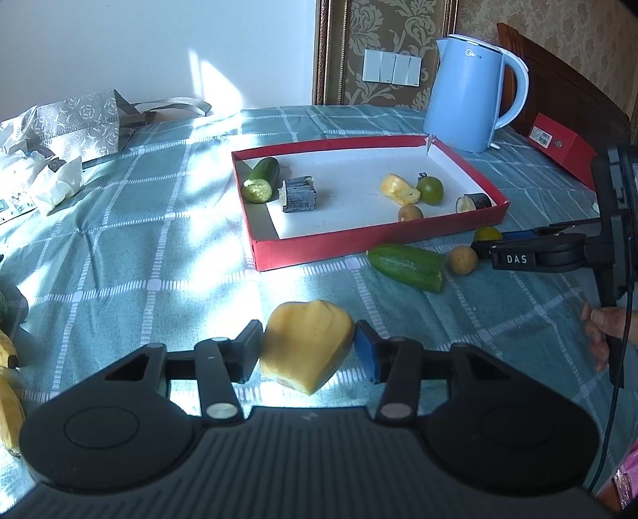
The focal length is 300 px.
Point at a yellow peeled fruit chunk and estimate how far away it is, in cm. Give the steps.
Location: (306, 343)
Edges: (265, 329), (344, 357)
Span in pixels = sqrt((344 - 265)^2 + (357 - 329)^2) = 84 px
Real span: about 4.1 cm
Distance from the camera = focal length * real span / span in pixels = 300 * 4.1 / 84 = 14.6 cm
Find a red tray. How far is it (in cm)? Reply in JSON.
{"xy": [353, 218], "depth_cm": 31.5}
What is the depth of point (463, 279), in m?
0.264
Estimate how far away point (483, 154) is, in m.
0.512
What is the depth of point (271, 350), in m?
0.134
